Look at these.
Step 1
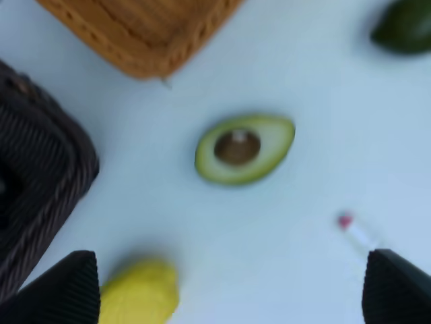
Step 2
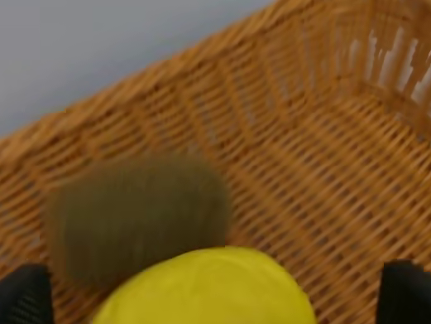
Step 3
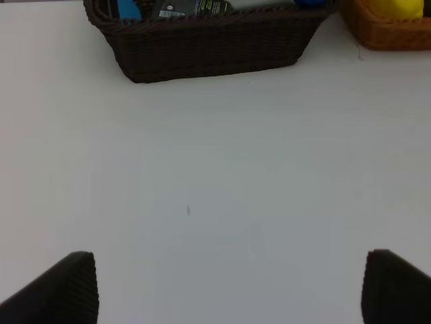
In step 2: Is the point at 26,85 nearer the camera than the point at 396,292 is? no
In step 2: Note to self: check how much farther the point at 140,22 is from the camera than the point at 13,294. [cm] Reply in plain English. The point at 140,22 is more remote from the camera than the point at 13,294 by 26.1 centimeters.
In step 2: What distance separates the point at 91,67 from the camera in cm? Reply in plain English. The photo places the point at 91,67 at a depth of 36.2 centimeters.
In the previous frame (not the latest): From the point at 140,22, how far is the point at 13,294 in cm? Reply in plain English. As the crow flies, the point at 140,22 to the point at 13,294 is 29.1 centimeters.
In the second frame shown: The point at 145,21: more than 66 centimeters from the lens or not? no
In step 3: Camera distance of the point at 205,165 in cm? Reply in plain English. The point at 205,165 has a depth from the camera of 46.5 centimeters.
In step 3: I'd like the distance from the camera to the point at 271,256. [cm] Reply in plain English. Relative to the camera, the point at 271,256 sits at a depth of 40.3 centimeters.
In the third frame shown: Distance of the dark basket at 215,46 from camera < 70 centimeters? yes
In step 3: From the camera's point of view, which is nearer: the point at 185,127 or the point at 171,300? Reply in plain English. Between the point at 185,127 and the point at 171,300, the one that comes first in depth is the point at 171,300.
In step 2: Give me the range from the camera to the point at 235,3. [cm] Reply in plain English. The camera's distance to the point at 235,3 comes out to 39.6 centimeters.
